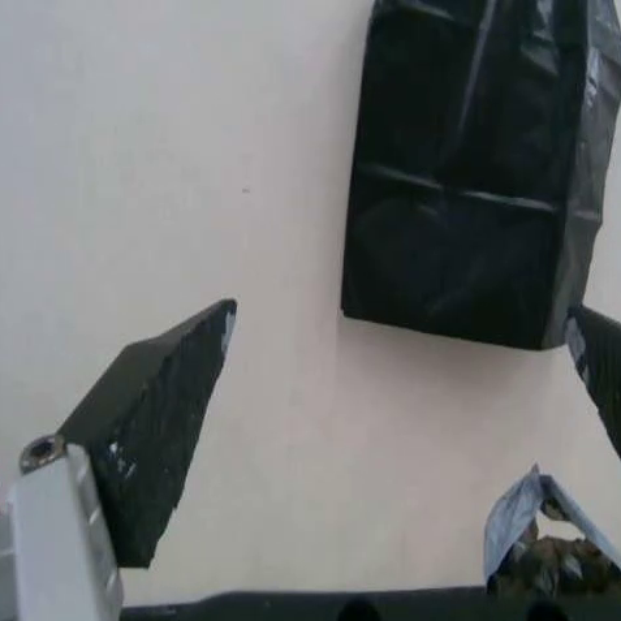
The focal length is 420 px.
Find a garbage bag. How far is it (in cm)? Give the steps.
Location: (492, 96)
Endpoints: (354, 151), (604, 178)
Apparent span = sqrt((604 - 354)^2 + (178 - 151)^2) = 251 px
Actual span: about 28.2 cm
Distance = focal length * actual span / apparent span = 420 * 28.2 / 251 = 47.2 cm
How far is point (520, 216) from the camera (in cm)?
45.1
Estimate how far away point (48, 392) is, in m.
0.48
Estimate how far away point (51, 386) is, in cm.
47.5
